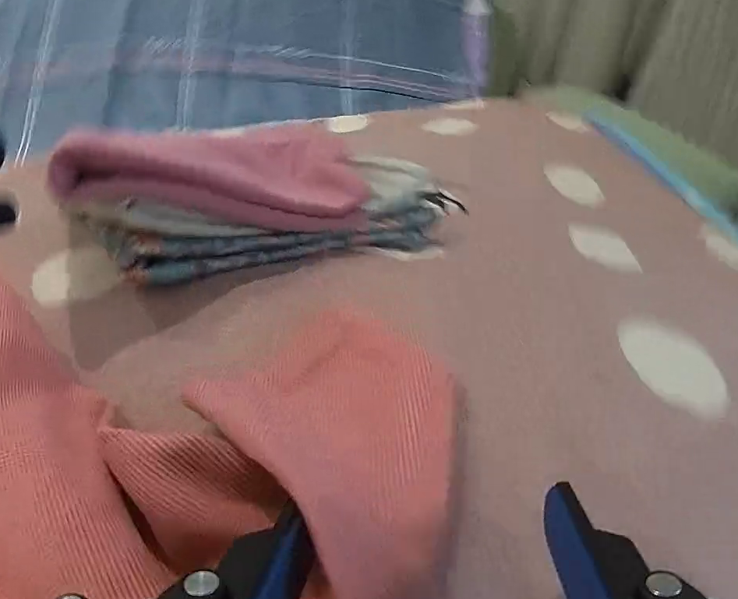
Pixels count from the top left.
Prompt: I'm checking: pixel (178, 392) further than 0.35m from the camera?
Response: no

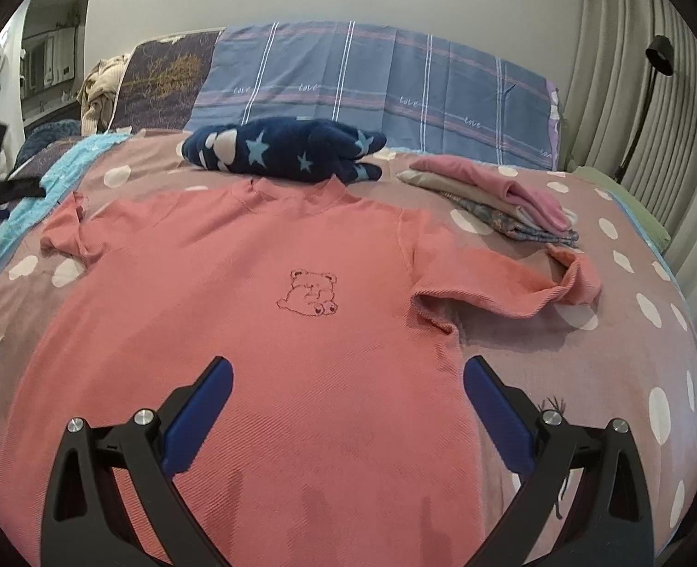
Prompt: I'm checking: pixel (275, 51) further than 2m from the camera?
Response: no

